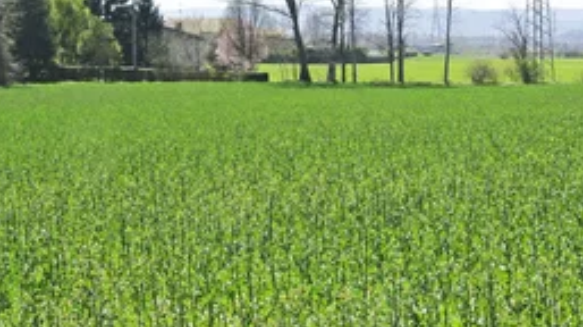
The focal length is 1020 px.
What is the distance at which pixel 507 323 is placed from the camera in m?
9.19

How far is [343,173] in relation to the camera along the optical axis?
1997 cm

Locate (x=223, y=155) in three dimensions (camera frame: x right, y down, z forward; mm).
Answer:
(-1564, -196, 23963)

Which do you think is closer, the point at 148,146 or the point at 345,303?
the point at 345,303

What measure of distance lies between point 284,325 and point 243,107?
112 ft

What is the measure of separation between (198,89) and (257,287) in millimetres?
55693

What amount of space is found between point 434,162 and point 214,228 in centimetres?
787

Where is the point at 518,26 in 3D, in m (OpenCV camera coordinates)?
(17.25, -10.40, 75.94)

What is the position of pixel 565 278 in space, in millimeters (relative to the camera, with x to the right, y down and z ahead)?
(2865, 1200, 10559)

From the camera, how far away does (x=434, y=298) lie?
32.6 feet

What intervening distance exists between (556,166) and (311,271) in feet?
30.1

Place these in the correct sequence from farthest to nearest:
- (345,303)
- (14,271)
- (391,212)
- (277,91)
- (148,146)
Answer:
1. (277,91)
2. (148,146)
3. (391,212)
4. (14,271)
5. (345,303)

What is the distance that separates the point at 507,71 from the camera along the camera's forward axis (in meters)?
76.5

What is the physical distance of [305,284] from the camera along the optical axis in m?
11.4

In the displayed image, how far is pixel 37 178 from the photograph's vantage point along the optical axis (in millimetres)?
21230

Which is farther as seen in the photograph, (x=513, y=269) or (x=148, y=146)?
(x=148, y=146)

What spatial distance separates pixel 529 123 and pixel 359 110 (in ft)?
35.1

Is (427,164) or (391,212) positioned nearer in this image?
(391,212)

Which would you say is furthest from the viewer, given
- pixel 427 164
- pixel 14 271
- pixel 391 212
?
pixel 427 164

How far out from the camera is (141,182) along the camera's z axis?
64.7 feet

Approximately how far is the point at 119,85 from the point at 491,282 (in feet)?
225

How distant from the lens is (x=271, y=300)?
426 inches

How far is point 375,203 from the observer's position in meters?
15.8
